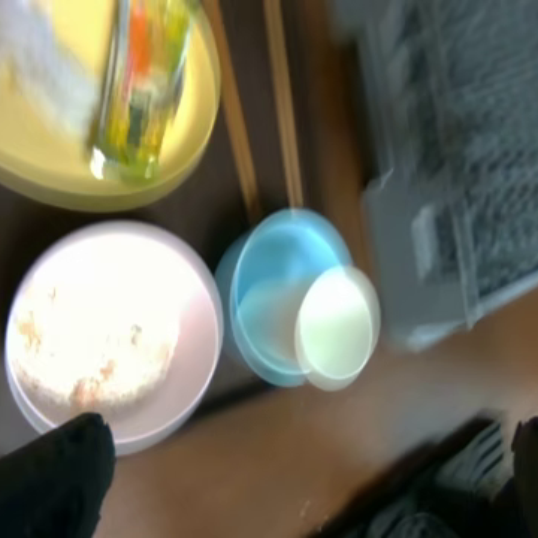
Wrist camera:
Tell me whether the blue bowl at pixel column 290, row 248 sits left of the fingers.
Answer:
yes
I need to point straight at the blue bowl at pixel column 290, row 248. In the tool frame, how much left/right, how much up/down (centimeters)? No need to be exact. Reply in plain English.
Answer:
The sideways and vertical offset from the gripper's axis to the blue bowl at pixel column 290, row 248 is 2 centimeters to the left and 8 centimeters down.
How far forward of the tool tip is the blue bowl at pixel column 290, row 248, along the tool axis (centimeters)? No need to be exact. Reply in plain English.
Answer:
Along the tool axis, the blue bowl at pixel column 290, row 248 sits beyond the tool tip by 28 centimeters.
